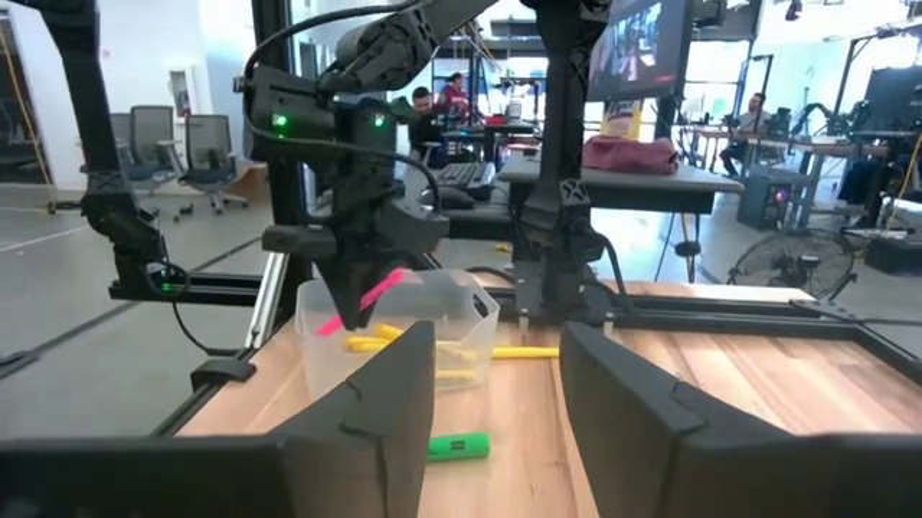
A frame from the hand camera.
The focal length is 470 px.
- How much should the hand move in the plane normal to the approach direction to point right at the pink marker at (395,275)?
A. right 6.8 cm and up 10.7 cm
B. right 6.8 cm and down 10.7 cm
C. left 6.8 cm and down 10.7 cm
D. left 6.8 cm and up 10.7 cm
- C
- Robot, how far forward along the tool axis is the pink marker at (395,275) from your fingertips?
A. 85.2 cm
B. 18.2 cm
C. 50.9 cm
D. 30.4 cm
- D
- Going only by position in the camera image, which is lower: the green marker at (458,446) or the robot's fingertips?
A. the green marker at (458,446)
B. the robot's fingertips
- A
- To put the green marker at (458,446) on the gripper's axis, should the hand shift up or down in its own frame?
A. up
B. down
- B
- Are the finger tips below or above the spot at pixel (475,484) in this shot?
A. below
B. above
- B
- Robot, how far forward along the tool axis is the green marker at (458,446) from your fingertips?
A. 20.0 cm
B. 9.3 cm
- A
